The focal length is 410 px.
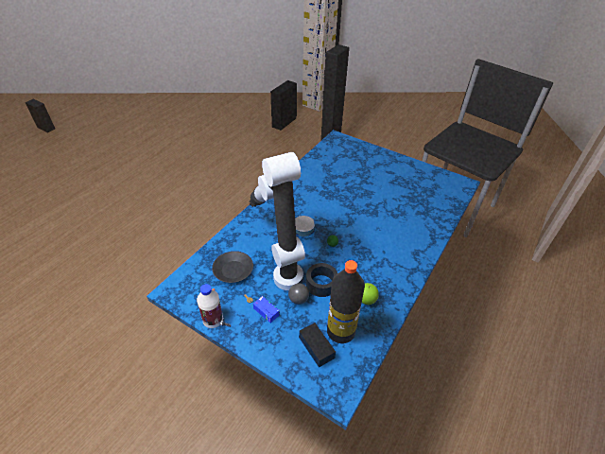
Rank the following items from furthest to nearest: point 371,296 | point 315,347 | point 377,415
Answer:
point 377,415
point 371,296
point 315,347

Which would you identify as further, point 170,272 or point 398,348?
point 170,272

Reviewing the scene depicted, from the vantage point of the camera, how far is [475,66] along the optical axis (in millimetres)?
2338

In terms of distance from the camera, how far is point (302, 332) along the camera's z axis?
3.992 ft

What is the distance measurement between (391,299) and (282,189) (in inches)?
20.98

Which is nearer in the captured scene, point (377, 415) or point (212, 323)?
point (212, 323)

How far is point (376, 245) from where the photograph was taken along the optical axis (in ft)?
5.006

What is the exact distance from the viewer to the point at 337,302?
1.106 m

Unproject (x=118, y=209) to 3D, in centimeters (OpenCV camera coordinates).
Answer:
(-117.2, -11.1, 264.5)

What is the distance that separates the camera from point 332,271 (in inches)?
54.16

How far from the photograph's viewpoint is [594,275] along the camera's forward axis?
7.624ft

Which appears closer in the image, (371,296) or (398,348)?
(371,296)

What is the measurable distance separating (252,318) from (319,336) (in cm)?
22.4

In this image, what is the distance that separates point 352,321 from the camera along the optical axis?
1.160 m

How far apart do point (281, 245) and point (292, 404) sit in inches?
34.64

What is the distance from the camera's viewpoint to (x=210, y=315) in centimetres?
122.0

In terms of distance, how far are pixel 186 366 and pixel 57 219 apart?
1.373 m

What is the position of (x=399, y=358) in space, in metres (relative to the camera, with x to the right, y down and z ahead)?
(0.454, 0.618, 1.946)

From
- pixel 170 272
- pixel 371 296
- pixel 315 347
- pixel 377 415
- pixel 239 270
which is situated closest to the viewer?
pixel 315 347

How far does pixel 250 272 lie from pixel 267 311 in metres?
0.192

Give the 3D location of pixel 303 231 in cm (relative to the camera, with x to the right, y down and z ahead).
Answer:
(0.5, 1.6, 152.7)

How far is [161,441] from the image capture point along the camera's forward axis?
1.674m

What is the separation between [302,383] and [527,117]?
198.5cm
